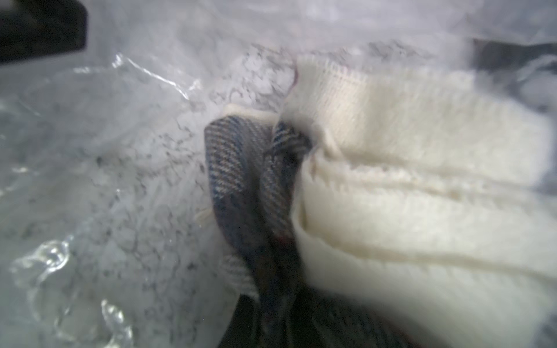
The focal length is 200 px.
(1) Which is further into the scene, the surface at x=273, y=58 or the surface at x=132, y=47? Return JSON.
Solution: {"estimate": "surface at x=273, y=58"}
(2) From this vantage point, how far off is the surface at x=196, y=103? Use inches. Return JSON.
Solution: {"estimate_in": 4.5}
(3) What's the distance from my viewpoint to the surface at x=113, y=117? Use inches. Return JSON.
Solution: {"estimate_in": 3.9}
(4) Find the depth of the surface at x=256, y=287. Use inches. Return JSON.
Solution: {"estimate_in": 3.1}
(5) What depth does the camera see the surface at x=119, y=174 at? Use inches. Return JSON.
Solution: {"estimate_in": 3.8}
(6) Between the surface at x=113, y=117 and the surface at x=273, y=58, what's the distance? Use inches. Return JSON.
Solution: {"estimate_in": 4.1}
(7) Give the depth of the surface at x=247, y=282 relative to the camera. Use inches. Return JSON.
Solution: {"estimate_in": 3.2}
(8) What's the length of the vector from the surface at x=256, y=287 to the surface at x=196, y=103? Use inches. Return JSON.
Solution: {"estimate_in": 3.8}
